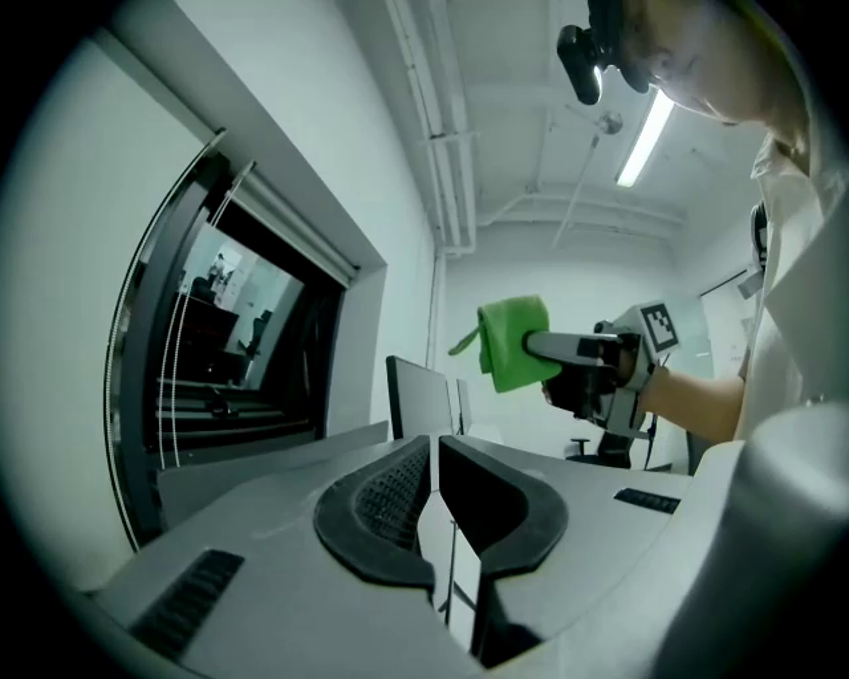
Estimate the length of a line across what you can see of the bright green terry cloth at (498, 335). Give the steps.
Real size ≈ 9.7 cm
Edge pixels: (490, 303), (513, 389)
Size in pixels = √((513 - 490)² + (389 - 303)²) = 89 px
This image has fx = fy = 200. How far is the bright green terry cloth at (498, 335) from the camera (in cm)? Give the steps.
Distance = focal length · real size / size in pixels = 200 · 9.7 / 89 = 21.8 cm
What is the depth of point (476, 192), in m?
2.190
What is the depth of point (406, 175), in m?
1.268
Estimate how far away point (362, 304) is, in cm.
99.7
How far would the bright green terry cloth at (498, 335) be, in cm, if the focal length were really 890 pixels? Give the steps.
Distance = focal length · real size / size in pixels = 890 · 9.7 / 89 = 97.0 cm
